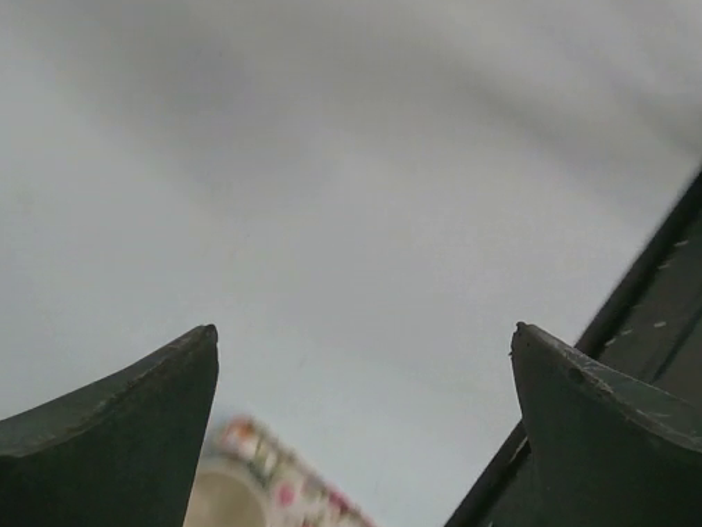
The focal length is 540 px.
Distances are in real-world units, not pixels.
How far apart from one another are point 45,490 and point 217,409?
1.405ft

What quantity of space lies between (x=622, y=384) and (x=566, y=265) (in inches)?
18.51

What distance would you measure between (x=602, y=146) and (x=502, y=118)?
11.2 cm

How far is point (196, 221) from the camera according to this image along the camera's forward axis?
50.9 cm

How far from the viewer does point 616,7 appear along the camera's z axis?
1.955 feet

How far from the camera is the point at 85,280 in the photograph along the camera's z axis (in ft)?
1.610

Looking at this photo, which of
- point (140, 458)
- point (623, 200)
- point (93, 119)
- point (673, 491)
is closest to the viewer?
point (673, 491)

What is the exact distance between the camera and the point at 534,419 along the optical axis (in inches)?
5.01

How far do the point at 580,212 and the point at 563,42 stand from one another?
191 millimetres

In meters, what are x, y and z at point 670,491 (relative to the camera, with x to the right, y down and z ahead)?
(0.042, 0.030, 0.069)

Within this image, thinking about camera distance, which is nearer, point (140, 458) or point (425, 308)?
point (140, 458)

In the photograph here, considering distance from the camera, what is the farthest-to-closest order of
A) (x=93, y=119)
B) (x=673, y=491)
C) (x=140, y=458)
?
(x=93, y=119), (x=140, y=458), (x=673, y=491)

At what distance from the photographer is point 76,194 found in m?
0.503

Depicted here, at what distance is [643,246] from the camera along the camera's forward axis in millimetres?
549

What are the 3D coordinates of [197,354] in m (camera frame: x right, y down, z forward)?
(-0.037, 0.022, 0.132)

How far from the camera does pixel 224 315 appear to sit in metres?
0.496

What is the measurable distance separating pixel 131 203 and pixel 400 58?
301 mm

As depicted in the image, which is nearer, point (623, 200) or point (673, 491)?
point (673, 491)

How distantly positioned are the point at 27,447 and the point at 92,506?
0.017 meters

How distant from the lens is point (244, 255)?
508 millimetres

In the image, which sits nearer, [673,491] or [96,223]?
[673,491]

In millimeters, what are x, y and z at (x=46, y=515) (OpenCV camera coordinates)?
(-40, 33, 72)

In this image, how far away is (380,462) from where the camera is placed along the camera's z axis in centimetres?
48.6
